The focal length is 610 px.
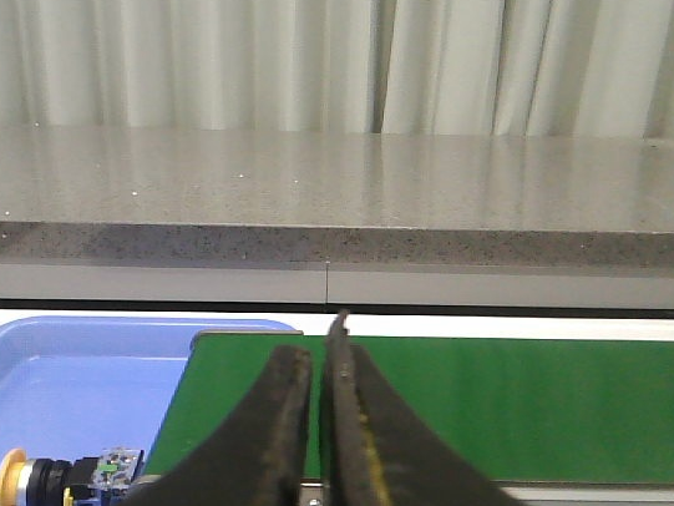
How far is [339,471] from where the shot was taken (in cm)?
8.3

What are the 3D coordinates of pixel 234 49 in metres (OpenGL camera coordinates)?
(-0.183, 0.365, -1.089)

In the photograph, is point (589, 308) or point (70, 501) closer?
point (70, 501)

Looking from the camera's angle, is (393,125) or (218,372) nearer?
(218,372)

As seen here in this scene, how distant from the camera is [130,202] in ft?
2.17

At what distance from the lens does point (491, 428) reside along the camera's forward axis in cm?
34.5

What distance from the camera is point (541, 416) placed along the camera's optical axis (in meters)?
0.36

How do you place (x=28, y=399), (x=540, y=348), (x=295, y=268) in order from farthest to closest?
(x=295, y=268) > (x=28, y=399) > (x=540, y=348)

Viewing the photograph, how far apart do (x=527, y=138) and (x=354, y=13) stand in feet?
1.28

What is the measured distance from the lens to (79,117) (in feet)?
3.72

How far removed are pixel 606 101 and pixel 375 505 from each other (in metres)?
1.25

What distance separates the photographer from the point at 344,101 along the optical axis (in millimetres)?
1134

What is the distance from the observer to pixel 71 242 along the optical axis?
0.60m

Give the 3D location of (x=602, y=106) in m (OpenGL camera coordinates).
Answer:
(0.501, 0.277, -1.173)

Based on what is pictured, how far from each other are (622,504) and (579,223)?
14.68 inches

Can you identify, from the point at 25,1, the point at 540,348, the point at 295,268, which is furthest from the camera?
the point at 25,1

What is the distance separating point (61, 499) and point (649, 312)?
570 mm

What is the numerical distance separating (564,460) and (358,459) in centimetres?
28.1

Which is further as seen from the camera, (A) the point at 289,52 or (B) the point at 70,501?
(A) the point at 289,52

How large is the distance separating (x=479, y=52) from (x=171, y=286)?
0.75 metres

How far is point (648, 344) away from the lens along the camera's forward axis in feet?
1.45

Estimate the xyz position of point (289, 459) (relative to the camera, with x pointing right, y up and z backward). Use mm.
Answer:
(-6, -26, -78)

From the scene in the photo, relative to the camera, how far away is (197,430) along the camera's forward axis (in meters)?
0.34
